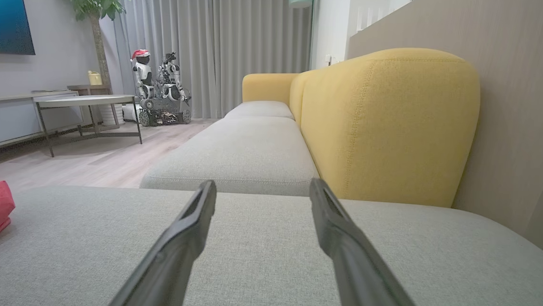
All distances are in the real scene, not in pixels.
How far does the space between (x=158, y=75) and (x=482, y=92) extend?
368.2cm

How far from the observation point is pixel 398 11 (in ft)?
3.346

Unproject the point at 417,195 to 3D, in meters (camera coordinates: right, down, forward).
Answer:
(0.367, 0.108, 0.599)

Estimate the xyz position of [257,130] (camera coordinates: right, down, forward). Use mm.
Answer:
(-70, -108, 1140)

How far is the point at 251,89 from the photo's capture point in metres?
3.002

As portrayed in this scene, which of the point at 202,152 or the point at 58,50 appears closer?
the point at 202,152

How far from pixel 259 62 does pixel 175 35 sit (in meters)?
1.339

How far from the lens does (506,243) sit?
361mm

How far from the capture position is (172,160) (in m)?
0.747

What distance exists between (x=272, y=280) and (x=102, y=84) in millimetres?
3674

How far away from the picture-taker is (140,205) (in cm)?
42.2

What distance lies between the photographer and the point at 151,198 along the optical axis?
0.463 m

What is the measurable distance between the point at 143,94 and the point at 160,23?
111.9 centimetres

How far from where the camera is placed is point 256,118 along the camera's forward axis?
1.512 m

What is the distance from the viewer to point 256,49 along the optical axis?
3.633m

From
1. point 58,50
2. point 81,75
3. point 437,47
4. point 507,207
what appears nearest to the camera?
point 507,207

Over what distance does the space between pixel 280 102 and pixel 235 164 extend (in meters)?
2.127

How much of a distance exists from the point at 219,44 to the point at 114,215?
12.182 ft

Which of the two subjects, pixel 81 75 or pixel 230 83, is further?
pixel 230 83

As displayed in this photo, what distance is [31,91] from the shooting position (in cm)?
223.3

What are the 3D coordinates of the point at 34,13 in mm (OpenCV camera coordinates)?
(-2439, -1450, 2261)

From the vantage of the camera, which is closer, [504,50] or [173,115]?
[504,50]

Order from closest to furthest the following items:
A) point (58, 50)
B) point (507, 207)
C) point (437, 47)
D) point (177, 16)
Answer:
point (507, 207) < point (437, 47) < point (58, 50) < point (177, 16)
